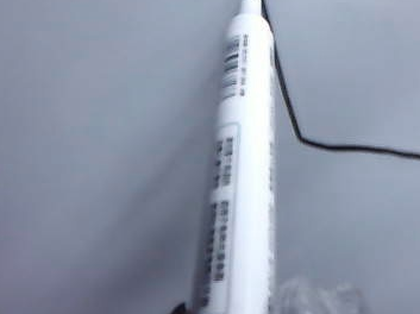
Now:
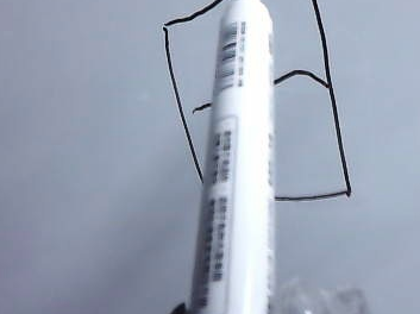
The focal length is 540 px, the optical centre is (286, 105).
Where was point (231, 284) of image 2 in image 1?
moved
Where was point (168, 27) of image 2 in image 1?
out of view
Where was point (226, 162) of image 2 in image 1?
moved
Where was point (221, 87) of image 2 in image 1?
moved
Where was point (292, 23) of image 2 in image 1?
out of view
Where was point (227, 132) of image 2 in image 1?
moved
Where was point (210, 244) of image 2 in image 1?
on the gripper
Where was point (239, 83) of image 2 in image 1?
moved
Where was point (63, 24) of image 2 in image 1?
out of view
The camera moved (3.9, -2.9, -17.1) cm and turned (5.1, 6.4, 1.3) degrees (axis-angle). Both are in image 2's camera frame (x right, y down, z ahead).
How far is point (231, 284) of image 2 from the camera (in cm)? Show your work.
Match in image 1: it moved, so can't triangulate
Estimated depth ≈ 9.1 cm
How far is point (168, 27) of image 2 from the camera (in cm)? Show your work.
Match in image 1: out of view, so can't triangulate
Estimated depth ≈ 31.1 cm
